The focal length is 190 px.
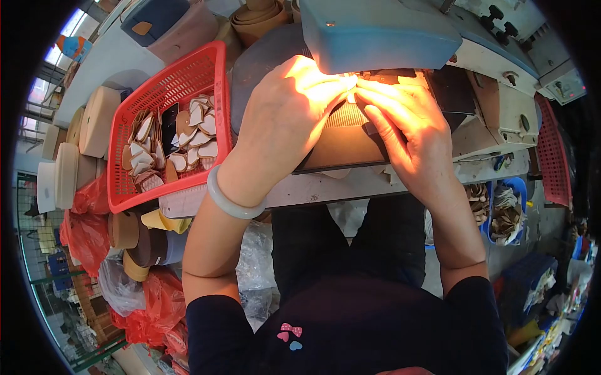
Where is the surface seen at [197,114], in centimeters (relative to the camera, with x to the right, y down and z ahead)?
(-24.6, -17.7, 34.7)

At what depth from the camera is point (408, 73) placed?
0.617 feet

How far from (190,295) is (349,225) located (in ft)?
3.249

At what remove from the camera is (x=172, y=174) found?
1.260ft

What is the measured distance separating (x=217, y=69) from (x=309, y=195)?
0.302 meters

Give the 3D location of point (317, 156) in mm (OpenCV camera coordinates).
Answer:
(9, -40, 195)

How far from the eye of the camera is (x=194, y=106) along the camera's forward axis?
0.371 meters

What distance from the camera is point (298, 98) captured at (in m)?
0.125

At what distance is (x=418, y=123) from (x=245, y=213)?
0.179m

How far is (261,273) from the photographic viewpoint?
0.795 meters

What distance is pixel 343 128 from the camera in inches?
7.59

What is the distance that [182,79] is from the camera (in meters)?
0.330

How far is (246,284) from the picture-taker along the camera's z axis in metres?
0.788

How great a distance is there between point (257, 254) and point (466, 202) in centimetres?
76.3

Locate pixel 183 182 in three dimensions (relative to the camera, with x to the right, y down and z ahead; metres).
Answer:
(-0.204, -0.021, 0.264)

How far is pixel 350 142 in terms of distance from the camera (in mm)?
192

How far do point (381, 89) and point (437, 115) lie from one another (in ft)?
0.205
